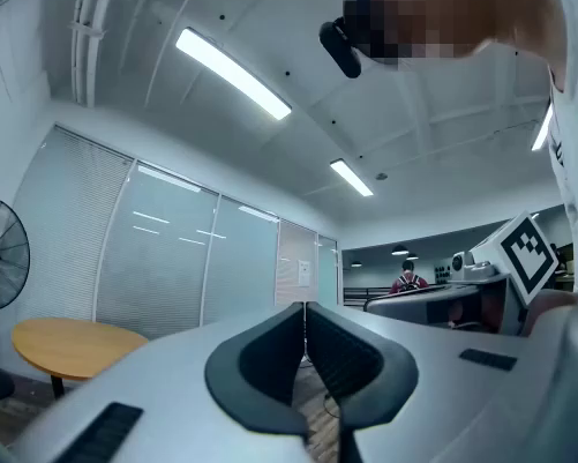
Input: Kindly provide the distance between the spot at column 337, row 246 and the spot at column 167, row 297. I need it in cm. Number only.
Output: 366.3
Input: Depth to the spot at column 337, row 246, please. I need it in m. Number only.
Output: 4.282
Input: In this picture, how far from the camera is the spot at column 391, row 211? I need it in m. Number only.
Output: 3.687
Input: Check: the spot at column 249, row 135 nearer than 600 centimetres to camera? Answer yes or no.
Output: yes
